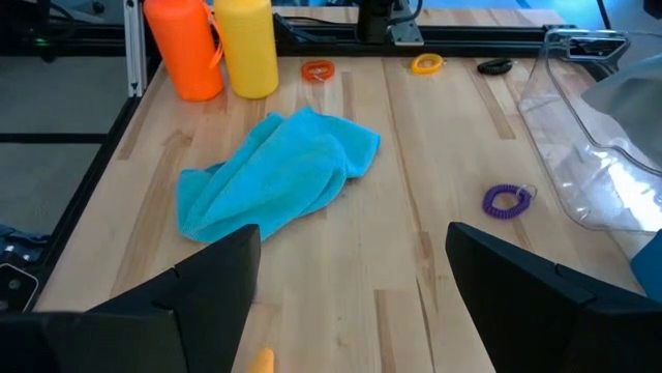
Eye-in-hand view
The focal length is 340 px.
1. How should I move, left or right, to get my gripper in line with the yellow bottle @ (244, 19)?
It's left for the yellow bottle @ (244, 19).
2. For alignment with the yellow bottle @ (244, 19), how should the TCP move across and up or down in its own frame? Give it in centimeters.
Move the gripper 11.5 centimeters to the left and 10.0 centimeters up.
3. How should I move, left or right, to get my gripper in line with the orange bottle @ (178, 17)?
It's left for the orange bottle @ (178, 17).
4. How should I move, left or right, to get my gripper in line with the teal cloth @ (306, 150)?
It's left for the teal cloth @ (306, 150).
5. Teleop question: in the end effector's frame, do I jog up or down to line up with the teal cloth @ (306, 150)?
For pointing at the teal cloth @ (306, 150), the required vertical shift in the end effector's frame is down.
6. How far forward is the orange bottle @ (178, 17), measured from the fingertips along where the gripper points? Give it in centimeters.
The orange bottle @ (178, 17) is 34.9 centimeters ahead.
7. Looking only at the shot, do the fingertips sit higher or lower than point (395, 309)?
The fingertips are higher in the shot.
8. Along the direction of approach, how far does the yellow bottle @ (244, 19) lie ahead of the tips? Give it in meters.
Something like 0.358 meters.
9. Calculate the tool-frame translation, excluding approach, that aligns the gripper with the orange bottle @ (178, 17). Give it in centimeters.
To center the orange bottle @ (178, 17) on the tool axis, the gripper moves 19.2 centimeters to the left and 10.2 centimeters up.
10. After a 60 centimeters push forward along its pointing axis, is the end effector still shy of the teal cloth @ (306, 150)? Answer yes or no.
No.
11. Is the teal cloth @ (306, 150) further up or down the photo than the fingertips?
The teal cloth @ (306, 150) is further up in the photo.
